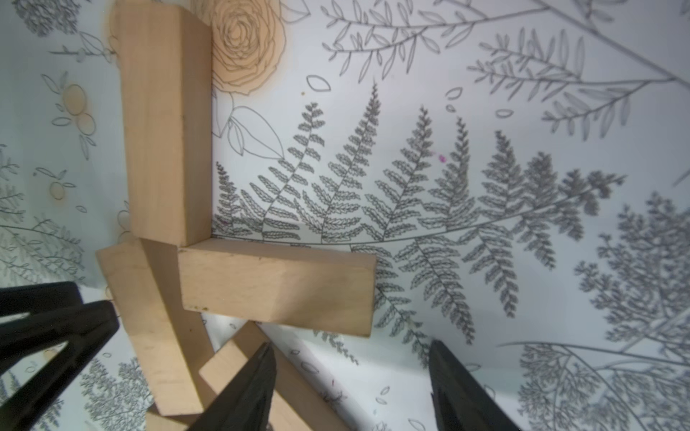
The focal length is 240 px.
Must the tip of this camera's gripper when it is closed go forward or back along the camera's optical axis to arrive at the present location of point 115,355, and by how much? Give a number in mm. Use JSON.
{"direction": "forward", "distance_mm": 32}

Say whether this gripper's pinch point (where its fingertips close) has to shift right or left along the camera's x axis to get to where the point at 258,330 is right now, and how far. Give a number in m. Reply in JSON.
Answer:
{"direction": "left", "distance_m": 0.041}

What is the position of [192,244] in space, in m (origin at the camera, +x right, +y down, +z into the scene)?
(-0.060, 0.010, 0.094)

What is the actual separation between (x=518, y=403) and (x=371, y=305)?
72 mm

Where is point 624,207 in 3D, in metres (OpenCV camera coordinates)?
(0.088, -0.003, 0.077)

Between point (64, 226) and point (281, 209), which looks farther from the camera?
point (64, 226)

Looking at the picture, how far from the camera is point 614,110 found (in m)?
0.073

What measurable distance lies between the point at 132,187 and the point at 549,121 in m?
0.146

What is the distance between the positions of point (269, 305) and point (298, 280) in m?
0.015

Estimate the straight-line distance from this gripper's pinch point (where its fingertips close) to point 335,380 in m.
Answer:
0.022

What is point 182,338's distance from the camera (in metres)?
0.101

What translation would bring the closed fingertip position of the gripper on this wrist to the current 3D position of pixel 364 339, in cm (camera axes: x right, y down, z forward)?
(0.6, -0.3, 0.5)

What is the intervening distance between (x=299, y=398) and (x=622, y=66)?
15.4cm

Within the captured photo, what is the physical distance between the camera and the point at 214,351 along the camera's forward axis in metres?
0.115

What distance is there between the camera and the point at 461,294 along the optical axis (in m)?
0.090

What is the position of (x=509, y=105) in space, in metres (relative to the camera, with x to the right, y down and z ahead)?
(0.052, -0.033, 0.078)

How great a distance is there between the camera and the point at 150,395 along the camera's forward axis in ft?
0.422

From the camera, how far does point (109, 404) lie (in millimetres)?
135

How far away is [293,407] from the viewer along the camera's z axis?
0.097m

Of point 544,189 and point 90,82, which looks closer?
point 544,189

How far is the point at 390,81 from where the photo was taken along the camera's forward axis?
3.24 inches

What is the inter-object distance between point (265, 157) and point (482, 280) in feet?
0.303

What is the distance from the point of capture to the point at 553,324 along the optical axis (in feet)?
0.285

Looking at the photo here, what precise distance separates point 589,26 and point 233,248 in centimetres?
13.3

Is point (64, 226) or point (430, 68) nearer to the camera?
point (430, 68)
